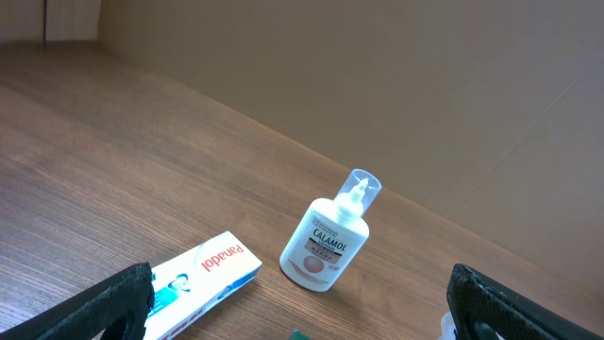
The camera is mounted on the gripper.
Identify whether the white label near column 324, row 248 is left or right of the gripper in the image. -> Looks like right.
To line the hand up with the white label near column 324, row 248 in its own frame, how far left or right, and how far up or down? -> Move the gripper 0.8 in right and 4.9 in down.
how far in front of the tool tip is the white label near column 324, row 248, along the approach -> About 6.3 in along the axis.
